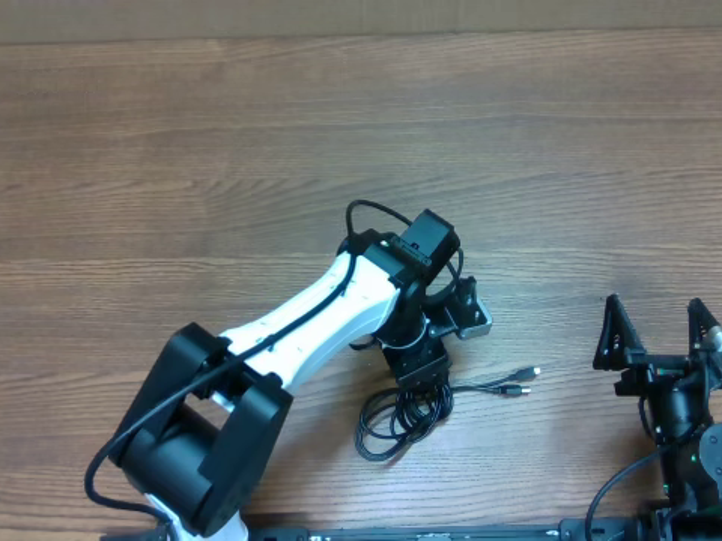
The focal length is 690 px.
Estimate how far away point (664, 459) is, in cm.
67.4
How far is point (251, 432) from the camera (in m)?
0.44
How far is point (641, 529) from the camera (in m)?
0.69
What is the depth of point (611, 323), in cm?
73.6
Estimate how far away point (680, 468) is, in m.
0.63
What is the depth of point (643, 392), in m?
0.72
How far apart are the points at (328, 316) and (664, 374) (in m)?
0.35
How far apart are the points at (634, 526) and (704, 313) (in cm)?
23.7
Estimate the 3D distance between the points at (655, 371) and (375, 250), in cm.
30.3
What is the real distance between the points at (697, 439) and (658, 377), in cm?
8.6
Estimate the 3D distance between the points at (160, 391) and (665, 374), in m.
0.48
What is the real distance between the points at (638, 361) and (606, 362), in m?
0.03
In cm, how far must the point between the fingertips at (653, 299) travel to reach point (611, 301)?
5.1
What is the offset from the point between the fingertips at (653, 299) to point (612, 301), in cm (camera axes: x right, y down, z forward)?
-4.9, 0.1, -1.6
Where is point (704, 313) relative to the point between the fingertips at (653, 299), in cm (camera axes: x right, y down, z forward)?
5.1, 1.4, -1.1
